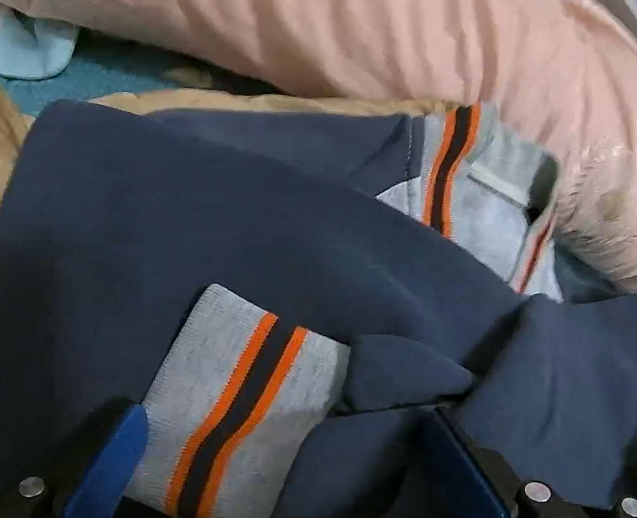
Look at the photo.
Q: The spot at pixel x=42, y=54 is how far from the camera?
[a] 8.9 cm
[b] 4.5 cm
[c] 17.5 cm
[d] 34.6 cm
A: c
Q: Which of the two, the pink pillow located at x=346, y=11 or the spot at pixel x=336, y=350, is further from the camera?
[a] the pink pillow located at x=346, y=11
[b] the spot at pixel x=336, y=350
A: a
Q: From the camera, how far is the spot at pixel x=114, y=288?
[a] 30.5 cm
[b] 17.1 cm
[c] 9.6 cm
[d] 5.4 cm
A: c
